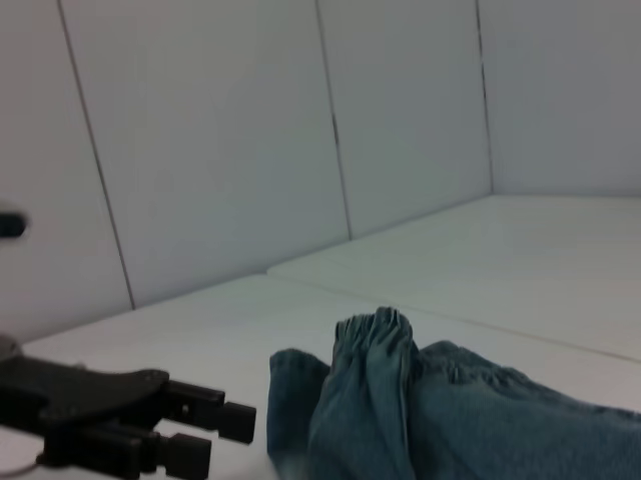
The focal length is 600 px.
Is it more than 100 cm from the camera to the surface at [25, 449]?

No

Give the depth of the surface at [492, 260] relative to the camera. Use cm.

Around 82.0 cm

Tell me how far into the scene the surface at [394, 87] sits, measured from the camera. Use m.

Around 1.075 m

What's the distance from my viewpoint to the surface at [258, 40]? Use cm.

Around 91.4 cm

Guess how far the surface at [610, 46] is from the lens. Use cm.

Around 100.3 cm

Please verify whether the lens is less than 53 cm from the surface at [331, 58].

No

